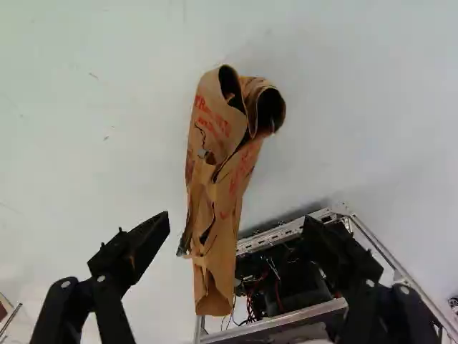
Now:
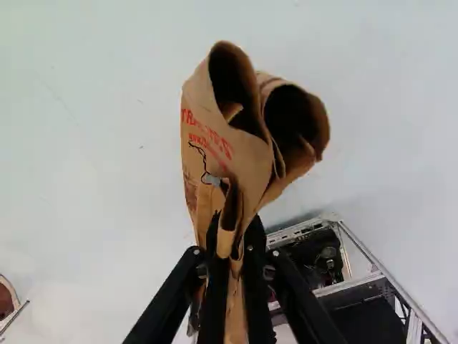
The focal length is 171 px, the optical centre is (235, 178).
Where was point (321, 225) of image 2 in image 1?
[330, 218]
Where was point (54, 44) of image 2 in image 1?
out of view
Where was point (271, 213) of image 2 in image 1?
[271, 203]
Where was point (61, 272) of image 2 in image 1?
[47, 276]
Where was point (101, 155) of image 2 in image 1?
[57, 151]
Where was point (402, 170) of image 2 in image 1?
[423, 151]
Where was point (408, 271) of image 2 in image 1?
[411, 251]
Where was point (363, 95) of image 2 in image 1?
[392, 57]
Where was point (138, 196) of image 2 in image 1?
[114, 196]
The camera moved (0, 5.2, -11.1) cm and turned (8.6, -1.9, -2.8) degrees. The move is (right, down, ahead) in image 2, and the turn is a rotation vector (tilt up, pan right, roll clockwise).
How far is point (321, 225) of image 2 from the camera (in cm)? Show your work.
Same point in image 1: (330, 218)
Lens distortion: small
Corrected for the turn = (330, 218) rotated by (-8.6, 1.9, 2.8) degrees = (340, 253)
Shift in y = 253 - 225 = 28 px
Pixels from centre = 253 - 178 = 75 px
Depth = (focal length * move down - pixels from centre * move ahead) / shift = (171 * 5.2 - 75 * (-11.1)) / 28 = (889.2 - (-832.5)) / 28 = 1721.7 / 28 = 61.5 cm
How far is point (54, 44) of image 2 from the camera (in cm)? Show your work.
Same point in image 1: out of view, so can't triangulate
Estimated depth ~ 45.6 cm
